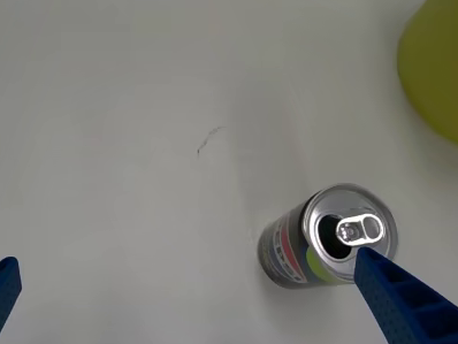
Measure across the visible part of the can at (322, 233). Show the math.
True span ≈ 4.6 cm
Edges: (305, 202), (350, 282)
Apparent span = √((350 - 305)² + (282 - 202)²) = 92 px
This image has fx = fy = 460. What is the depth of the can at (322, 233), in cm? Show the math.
Distance from the camera = focal length · true span / apparent span = 460 · 4.6 / 92 = 23.0 cm
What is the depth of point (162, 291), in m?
0.31
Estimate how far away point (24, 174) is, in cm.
32.6
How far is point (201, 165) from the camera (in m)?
0.35
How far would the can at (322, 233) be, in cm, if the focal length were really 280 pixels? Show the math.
Distance from the camera = focal length · true span / apparent span = 280 · 4.6 / 92 = 14.0 cm
